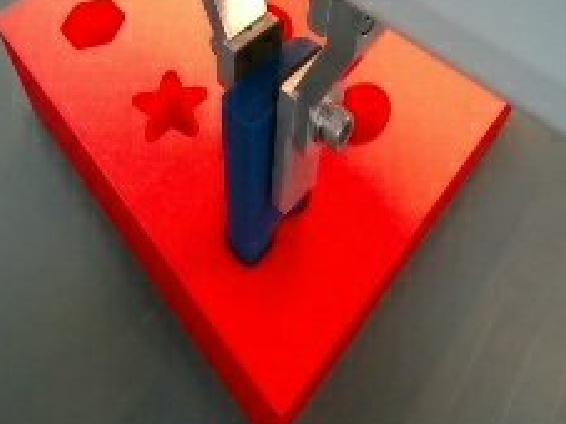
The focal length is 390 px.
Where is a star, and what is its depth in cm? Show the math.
Position in the image: (170, 108)
Edges: (139, 108), (203, 100)
Size in pixels = √((203 - 139)² + (108 - 100)²) = 64 px
Physical size ≈ 3.3 cm
Distance = focal length × physical size / size in pixels = 390 × 3.3 / 64 = 20.1 cm
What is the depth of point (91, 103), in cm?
19.9
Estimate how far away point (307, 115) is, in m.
0.106
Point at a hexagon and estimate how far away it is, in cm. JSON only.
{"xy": [93, 23], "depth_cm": 23.6}
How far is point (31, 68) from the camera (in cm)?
20.9
